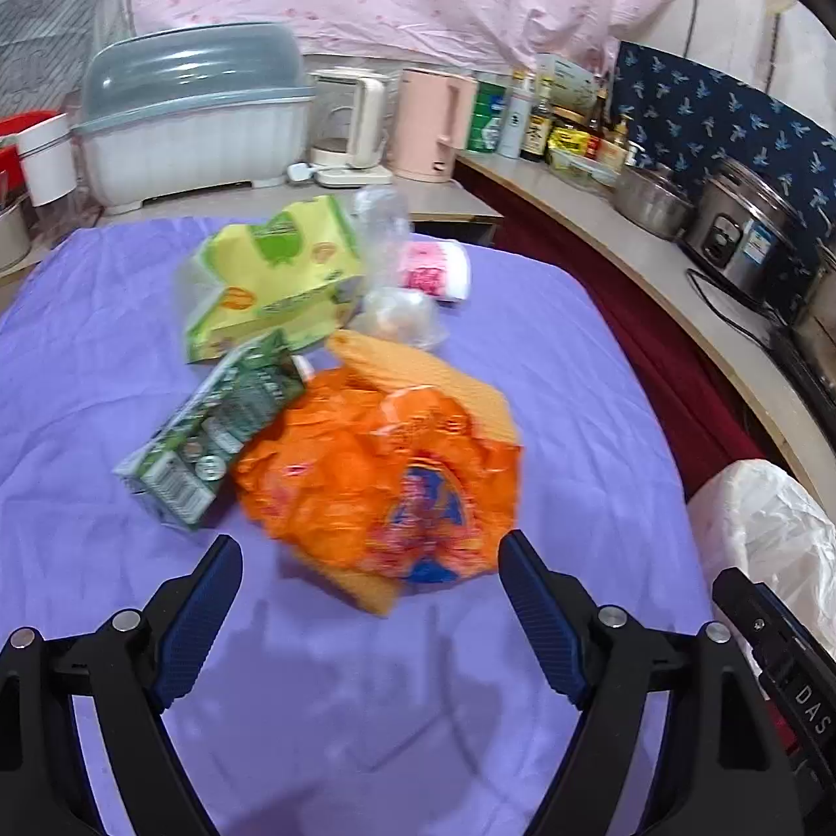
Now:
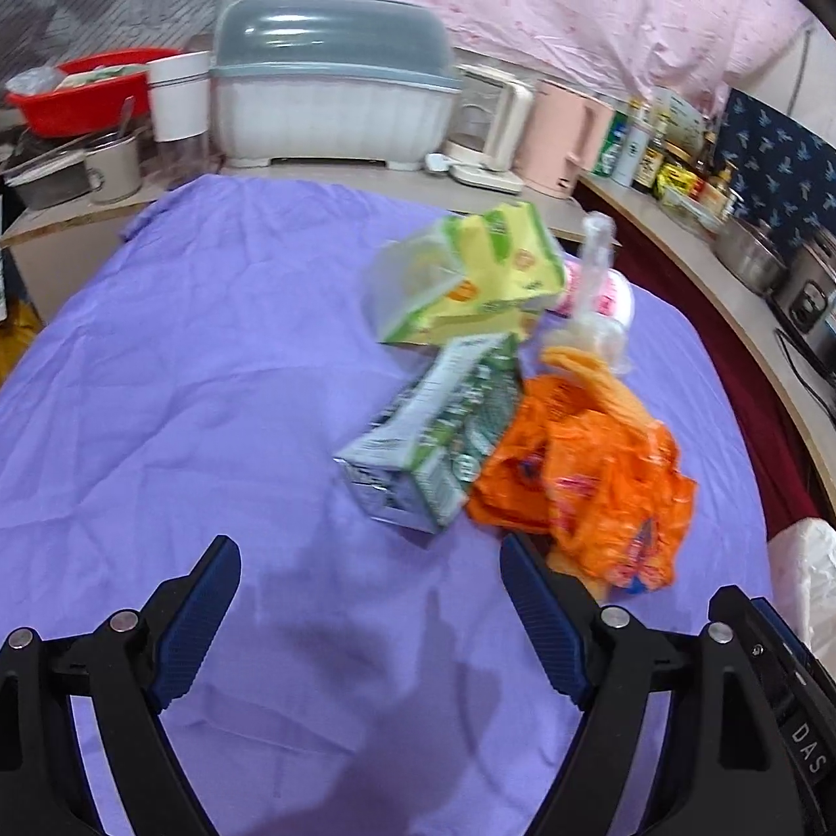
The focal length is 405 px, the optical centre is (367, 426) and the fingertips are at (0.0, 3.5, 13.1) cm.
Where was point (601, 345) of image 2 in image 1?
[388, 319]
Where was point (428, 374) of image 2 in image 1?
[201, 386]
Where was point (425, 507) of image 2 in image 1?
[167, 508]
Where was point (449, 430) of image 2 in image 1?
[180, 435]
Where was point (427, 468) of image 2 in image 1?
[154, 472]
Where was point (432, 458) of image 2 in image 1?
[159, 463]
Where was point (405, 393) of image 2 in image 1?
[180, 407]
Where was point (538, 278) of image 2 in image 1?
[338, 266]
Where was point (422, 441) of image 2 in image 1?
[152, 449]
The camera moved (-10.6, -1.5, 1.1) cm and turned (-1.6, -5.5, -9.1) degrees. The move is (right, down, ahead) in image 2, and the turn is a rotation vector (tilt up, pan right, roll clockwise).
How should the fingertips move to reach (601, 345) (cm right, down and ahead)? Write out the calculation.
Same point in image 1: (388, 319)
Lens distortion: too large to triangulate
Estimated depth ≈ 23.1 cm
Right of the camera ≈ 15.4 cm
Down from the camera ≈ -5.4 cm
From the fingertips = (right, down, depth) - fingertips = (15.4, -5.4, 23.1) - (0.0, 3.5, 13.1) = (15.4, -8.9, 10.0) cm
Would the fingertips close on that exact spot? no
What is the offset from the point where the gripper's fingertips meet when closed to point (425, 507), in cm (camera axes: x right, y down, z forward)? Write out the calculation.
Same point in image 1: (167, 508)
Lens distortion: too large to triangulate
Estimated depth ≈ 16.7 cm
Right of the camera = (x - centre x) * depth / focal length = (425 - 367) * 16.7 / 405 = 2.4 cm
Down from the camera = (y - centre y) * depth / focal length = (507 - 426) * 16.7 / 405 = 3.3 cm
From the fingertips = (right, down, depth) - fingertips = (2.4, 3.3, 16.7) - (0.0, 3.5, 13.1) = (2.4, -0.2, 3.6) cm
Would the fingertips close on that exact spot? no
